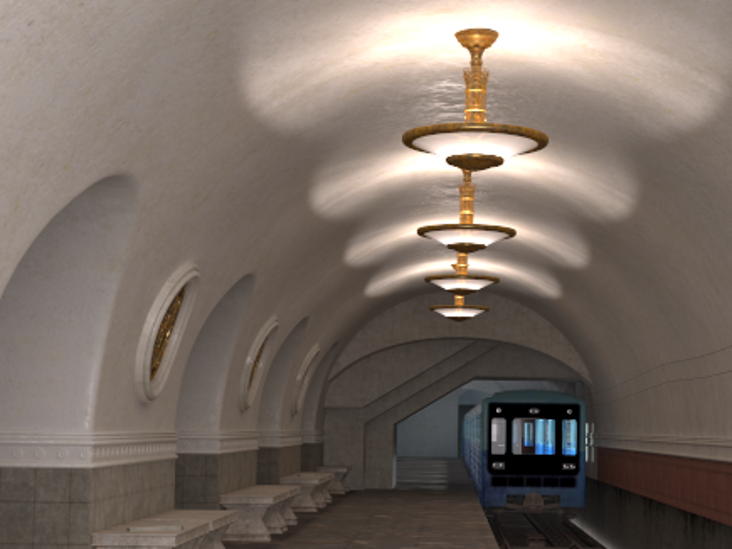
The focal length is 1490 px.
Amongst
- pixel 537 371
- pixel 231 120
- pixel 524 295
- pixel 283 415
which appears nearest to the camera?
pixel 231 120

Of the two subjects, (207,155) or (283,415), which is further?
(283,415)

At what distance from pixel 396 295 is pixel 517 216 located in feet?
30.2

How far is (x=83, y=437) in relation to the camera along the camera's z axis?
1084 centimetres

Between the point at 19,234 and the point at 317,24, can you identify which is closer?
the point at 19,234

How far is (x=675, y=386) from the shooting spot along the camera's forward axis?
19046mm

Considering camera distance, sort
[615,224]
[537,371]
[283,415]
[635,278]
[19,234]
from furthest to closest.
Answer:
[537,371] → [283,415] → [635,278] → [615,224] → [19,234]

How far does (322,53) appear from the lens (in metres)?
10.1

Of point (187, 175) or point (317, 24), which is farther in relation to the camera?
point (187, 175)

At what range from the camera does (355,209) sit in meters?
16.6

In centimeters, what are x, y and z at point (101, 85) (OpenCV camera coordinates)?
(-139, -100, 802)

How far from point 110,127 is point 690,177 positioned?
5506 mm

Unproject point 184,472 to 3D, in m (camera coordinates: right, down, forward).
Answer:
(-2.02, 2.21, 16.78)

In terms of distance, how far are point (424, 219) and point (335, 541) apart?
449 centimetres

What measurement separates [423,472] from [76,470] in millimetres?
33326

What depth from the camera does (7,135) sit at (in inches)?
290

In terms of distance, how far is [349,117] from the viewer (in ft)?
39.9

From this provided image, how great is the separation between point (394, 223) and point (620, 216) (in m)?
3.94

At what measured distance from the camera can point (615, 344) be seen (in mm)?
23348

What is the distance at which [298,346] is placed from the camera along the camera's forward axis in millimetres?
22452

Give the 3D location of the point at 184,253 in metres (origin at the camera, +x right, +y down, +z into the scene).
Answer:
(-1.46, -0.17, 12.17)

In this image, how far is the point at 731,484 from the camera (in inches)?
616

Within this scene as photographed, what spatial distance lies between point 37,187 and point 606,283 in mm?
12891
